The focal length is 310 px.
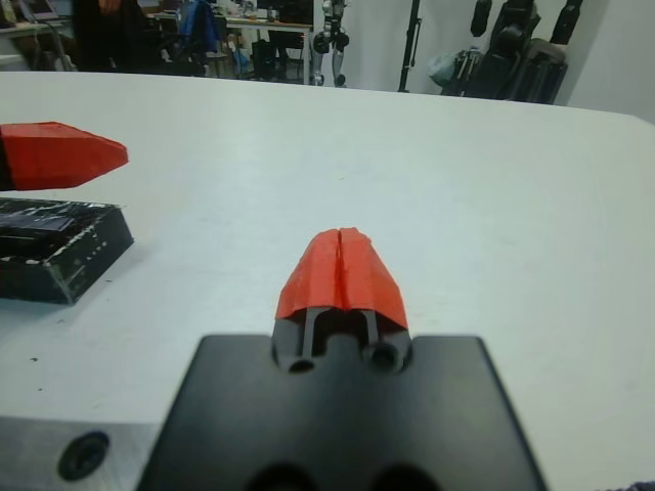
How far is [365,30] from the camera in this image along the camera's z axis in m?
2.270

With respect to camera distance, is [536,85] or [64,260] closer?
[64,260]

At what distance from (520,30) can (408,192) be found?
5.196 ft

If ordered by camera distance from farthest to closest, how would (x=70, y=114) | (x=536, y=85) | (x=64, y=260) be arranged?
(x=536, y=85) > (x=70, y=114) > (x=64, y=260)

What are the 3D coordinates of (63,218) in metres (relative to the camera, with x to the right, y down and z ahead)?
(-0.138, -0.023, 0.152)

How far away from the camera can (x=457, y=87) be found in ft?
6.528

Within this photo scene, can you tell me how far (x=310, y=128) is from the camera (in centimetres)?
37.1

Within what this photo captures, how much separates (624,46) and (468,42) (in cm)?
99.2

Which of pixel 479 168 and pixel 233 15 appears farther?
pixel 233 15

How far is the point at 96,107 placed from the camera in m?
0.393

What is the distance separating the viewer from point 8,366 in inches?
4.40

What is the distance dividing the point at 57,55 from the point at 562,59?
3.467 metres

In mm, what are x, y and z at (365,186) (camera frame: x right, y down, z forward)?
(24, -65, 255)

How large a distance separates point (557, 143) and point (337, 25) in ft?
6.758

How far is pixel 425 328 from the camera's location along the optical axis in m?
0.136

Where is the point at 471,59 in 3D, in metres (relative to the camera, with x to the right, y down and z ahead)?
(0.822, -1.261, 1.863)

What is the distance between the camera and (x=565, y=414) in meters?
0.108

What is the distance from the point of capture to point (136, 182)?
0.239 meters

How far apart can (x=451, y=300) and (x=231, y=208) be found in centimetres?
15.7

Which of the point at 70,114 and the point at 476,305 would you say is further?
the point at 70,114

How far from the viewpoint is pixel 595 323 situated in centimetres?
14.5

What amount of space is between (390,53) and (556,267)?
269.6cm

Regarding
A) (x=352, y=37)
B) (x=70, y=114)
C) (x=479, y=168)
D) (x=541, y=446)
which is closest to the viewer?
(x=541, y=446)
